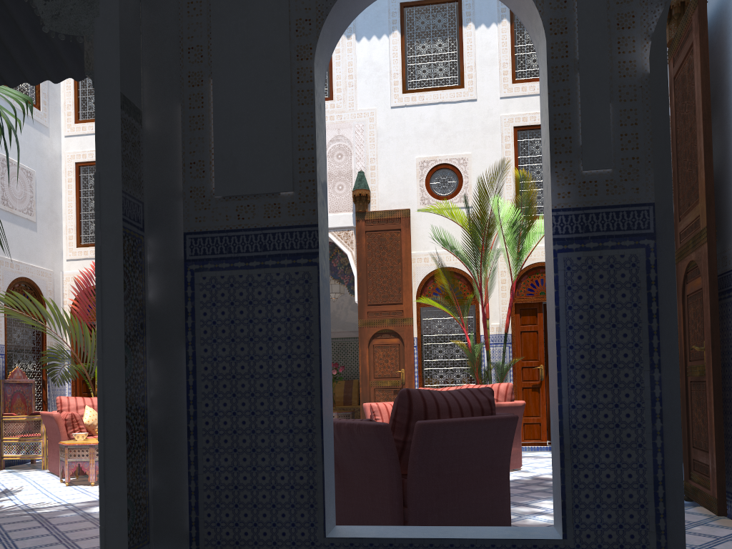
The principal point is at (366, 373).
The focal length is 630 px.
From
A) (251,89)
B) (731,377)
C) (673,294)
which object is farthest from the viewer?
(731,377)

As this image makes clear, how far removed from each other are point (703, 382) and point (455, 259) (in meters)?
3.67

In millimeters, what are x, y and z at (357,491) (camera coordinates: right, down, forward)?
(-35, 506, 2686)

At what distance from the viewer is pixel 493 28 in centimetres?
647

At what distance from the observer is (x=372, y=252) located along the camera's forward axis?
654 centimetres

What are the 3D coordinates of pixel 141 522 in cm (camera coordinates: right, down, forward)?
(-70, 46, 195)

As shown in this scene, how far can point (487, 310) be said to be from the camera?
228 inches

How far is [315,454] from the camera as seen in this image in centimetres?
193

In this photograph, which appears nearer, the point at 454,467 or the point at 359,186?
the point at 454,467

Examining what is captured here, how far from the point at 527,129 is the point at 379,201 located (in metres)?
1.66

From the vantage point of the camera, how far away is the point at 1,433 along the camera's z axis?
593 cm

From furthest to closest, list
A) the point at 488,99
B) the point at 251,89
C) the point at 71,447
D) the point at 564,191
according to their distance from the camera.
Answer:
1. the point at 488,99
2. the point at 71,447
3. the point at 251,89
4. the point at 564,191

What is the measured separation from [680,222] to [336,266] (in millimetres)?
4124

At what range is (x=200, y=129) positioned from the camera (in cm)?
201

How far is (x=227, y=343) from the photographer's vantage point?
1977mm

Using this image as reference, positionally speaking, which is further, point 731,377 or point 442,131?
point 442,131

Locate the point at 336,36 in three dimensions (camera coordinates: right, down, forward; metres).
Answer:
(-0.09, -1.03, 1.91)

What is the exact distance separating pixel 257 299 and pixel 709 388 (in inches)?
87.1

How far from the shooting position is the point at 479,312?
21.1 feet

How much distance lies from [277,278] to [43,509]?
107 inches

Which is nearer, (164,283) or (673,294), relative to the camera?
(673,294)

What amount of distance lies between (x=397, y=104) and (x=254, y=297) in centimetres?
534

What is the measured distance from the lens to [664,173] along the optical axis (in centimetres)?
172
